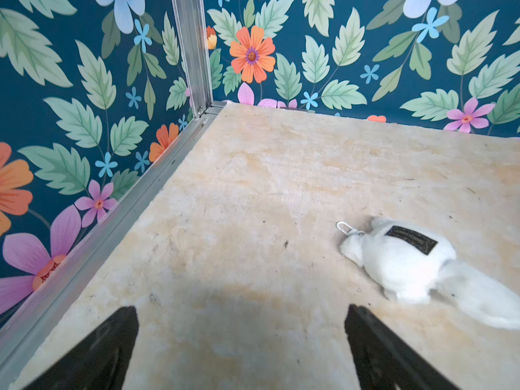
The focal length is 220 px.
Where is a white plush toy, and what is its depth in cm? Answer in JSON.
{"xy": [407, 257], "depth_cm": 16.5}
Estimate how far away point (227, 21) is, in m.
0.390
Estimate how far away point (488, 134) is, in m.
0.360
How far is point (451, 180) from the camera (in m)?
0.276
